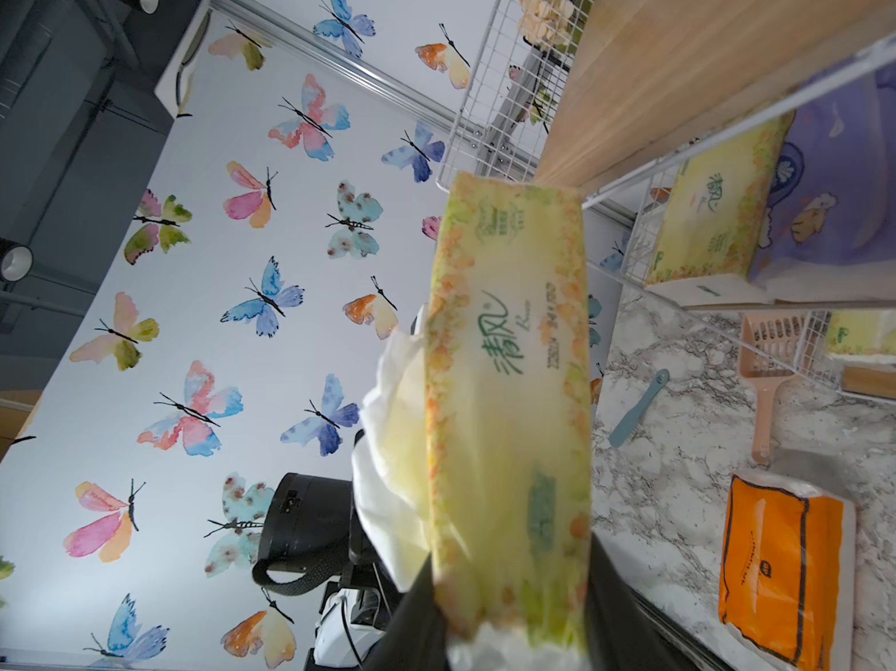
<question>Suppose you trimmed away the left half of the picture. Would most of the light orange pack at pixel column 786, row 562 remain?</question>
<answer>Yes</answer>
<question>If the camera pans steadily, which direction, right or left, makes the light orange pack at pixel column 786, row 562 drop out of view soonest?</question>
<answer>Left</answer>
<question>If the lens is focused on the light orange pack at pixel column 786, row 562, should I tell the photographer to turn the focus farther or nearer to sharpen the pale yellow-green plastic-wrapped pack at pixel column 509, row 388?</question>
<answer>Nearer</answer>
